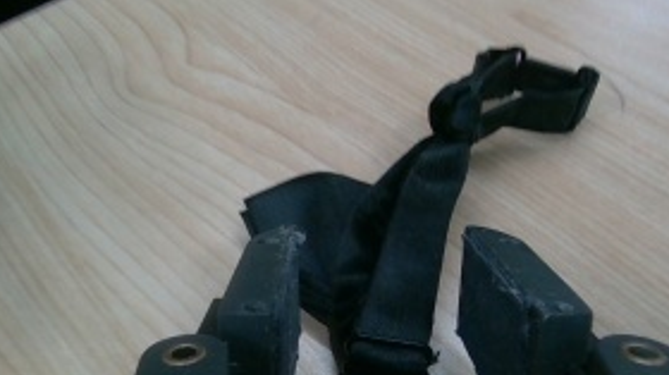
1. What's the small knot at (455,106)'s width?
I'd put it at 0.011 m.
2. So how far away from us is the small knot at (455,106) in this picture?
The camera is 0.112 m from the small knot at (455,106).
